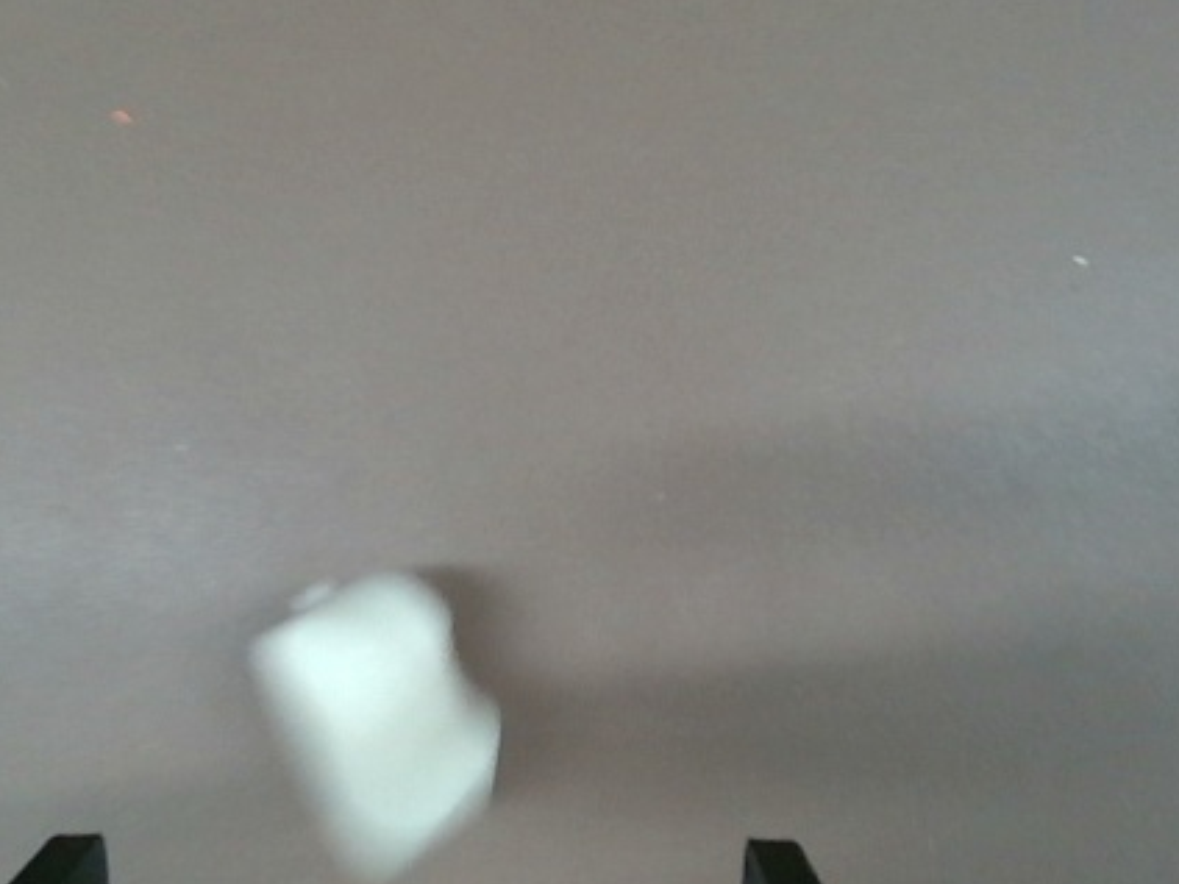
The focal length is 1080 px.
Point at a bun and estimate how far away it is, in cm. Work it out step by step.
Position in the image: (376, 721)
Endpoints: (318, 585), (441, 837)
Size in pixels = √((441 − 318)² + (837 − 585)²) = 280 px
True size ≈ 8.0 cm
Distance = focal length × true size / size in pixels = 1080 × 8.0 / 280 = 30.9 cm
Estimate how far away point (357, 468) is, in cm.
30.8
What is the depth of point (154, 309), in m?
0.31
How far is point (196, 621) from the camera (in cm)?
30.9
